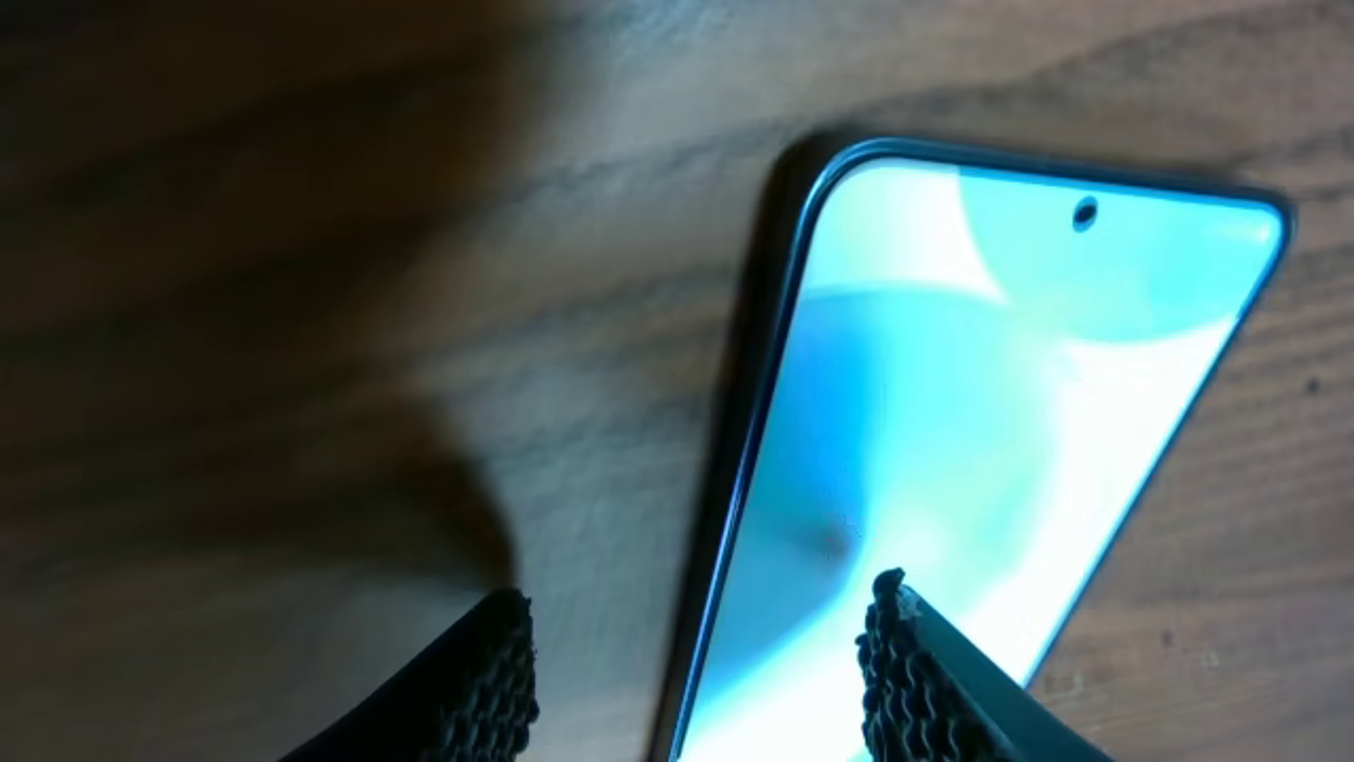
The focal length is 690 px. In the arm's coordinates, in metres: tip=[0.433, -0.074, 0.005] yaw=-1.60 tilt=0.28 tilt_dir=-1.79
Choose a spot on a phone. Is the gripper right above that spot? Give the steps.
Phone: pixel (1012, 295)
Where the gripper would land: (653, 569)
Offset right in the picture ≈ 0.046 m
Offset up in the picture ≈ 0.042 m
Picture right, in the arm's axes = (cos(yaw), sin(yaw)) = (cos(-1.60), sin(-1.60)) = (-0.029, -1.000)
Picture up, in the arm's axes = (-sin(yaw), cos(yaw)) = (1.000, -0.029)
Move = offset right · picture right + offset up · picture up = 0.046 · (-0.029, -1.000) + 0.042 · (1.000, -0.029) = (0.041, -0.047) m
New position = tip + move = (0.433, -0.074) + (0.041, -0.047) = (0.474, -0.121) m
Length of the move = √(0.041² + (-0.047)²) = 0.062 m
Lined up (within 0.02 m)? 0.062 ≥ 0.02, so no
